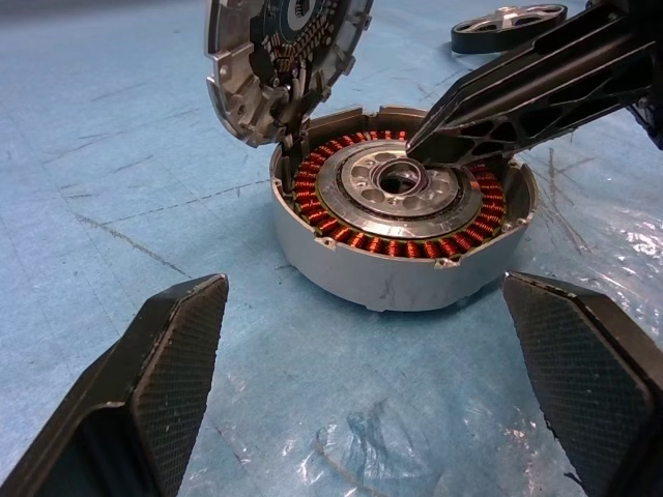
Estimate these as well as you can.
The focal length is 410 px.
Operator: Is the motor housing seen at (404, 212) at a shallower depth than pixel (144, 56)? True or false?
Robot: True
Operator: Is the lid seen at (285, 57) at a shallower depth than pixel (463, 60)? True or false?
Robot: True
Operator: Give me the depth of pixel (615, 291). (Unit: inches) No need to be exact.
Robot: 6 in
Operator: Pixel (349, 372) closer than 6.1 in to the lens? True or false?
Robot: True
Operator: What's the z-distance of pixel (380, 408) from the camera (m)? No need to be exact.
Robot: 0.12 m
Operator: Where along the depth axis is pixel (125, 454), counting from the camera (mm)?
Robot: 60 mm
